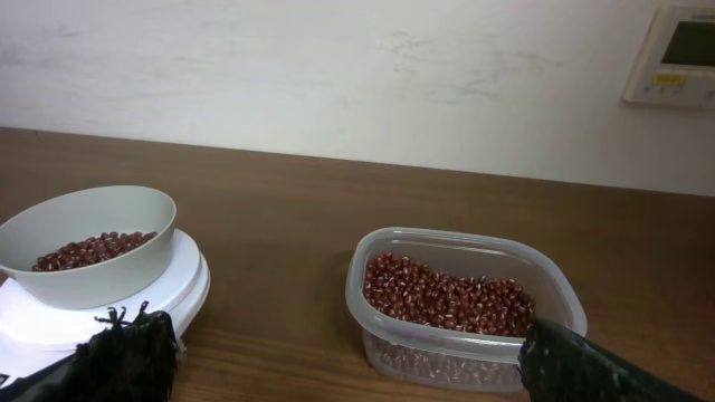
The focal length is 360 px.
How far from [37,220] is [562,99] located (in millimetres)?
649

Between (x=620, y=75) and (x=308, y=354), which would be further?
(x=620, y=75)

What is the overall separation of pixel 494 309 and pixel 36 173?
63.0 cm

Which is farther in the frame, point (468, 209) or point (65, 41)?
point (65, 41)

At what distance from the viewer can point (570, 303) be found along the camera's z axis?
0.251m

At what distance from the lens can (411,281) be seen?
293 mm

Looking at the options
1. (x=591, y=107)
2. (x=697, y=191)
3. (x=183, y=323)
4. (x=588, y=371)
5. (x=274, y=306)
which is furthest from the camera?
(x=697, y=191)

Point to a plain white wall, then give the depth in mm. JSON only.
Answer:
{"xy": [334, 67], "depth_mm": 563}

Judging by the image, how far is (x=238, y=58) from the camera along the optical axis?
1.877ft

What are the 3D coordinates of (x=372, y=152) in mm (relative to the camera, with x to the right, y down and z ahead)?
(31, -82, 622)

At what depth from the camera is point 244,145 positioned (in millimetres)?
641

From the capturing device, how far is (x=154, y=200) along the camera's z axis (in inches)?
12.75

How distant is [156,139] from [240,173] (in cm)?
21.7

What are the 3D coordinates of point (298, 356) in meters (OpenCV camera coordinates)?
(-0.044, 0.123, 0.285)

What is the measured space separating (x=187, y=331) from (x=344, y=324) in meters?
0.131

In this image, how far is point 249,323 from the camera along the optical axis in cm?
31.0

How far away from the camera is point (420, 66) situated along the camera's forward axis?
548 millimetres

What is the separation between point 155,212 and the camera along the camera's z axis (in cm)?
32.6

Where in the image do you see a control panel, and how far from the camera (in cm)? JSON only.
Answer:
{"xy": [679, 55], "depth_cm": 48.9}
